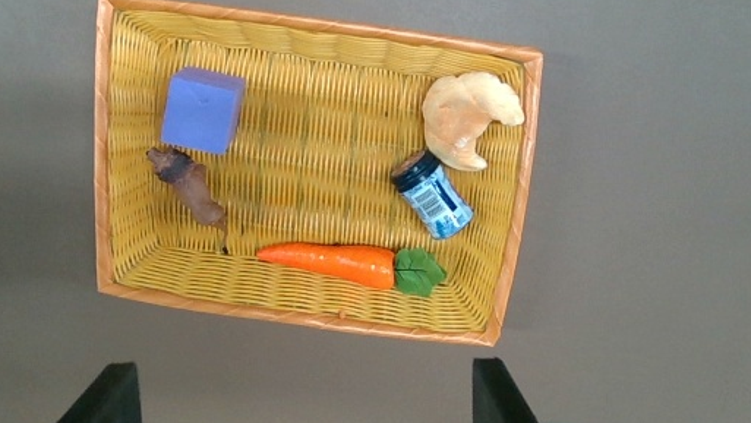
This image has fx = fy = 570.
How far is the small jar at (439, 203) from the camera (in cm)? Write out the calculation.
Actual size ≈ 8.4 cm
Edges: (406, 159), (459, 229)
Size in the image = √((459 - 406)² + (229 - 159)²) = 88 px
Distance from the camera = focal length · actual size / size in the image = 570 · 8.4 / 88 = 54.4 cm
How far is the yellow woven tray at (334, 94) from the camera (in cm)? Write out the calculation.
Actual size ≈ 39.6 cm
Edges: (95, 144), (526, 200)
Size in the image = √((526 - 95)² + (200 - 144)²) = 435 px
Distance from the camera = focal length · actual size / size in the image = 570 · 39.6 / 435 = 51.9 cm
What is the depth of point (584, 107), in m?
0.56
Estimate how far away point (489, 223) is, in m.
0.55
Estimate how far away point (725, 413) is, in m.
0.62
